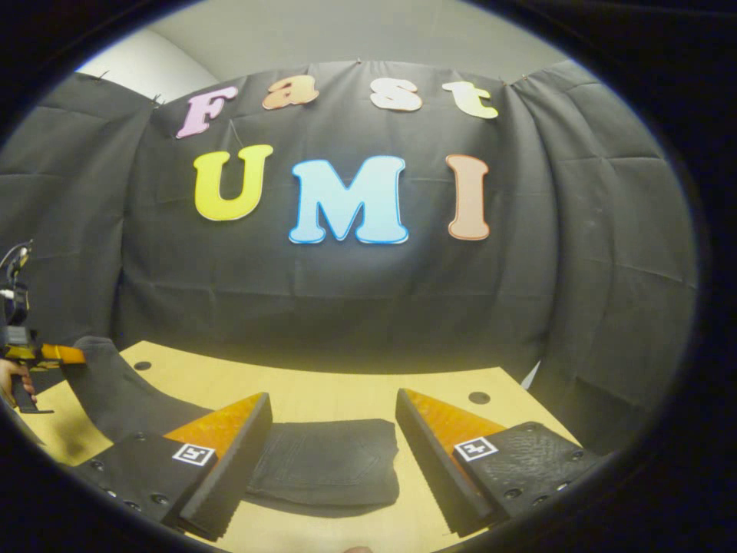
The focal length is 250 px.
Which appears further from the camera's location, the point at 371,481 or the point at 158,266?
the point at 158,266

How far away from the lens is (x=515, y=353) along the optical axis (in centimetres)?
76.6

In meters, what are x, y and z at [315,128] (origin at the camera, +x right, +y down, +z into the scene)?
(-0.157, -0.598, 0.741)

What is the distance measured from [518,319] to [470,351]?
21.3cm

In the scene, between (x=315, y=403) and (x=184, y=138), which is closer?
(x=315, y=403)

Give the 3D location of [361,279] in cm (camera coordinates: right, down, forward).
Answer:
(-2.1, 1.0, 77.1)

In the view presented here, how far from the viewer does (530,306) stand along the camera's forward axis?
75.0 cm

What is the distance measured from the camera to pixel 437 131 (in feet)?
2.353

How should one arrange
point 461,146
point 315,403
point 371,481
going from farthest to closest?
point 461,146 → point 315,403 → point 371,481

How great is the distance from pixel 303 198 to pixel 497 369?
2.717 feet

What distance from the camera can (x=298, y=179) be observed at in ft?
2.491

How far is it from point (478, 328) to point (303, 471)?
0.709 metres

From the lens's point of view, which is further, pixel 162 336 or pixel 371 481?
pixel 162 336

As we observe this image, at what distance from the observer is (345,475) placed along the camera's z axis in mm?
246

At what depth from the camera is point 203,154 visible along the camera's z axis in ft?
2.545

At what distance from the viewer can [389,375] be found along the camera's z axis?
0.617 metres

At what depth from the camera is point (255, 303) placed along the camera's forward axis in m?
0.797

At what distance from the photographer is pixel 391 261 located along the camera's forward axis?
2.492 feet

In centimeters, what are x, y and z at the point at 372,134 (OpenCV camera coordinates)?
(3.7, -54.4, 73.1)

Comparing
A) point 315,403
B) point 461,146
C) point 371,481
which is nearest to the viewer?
point 371,481

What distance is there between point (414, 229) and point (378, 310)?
0.303m

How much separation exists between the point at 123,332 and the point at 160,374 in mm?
758

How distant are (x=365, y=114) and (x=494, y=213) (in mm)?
576
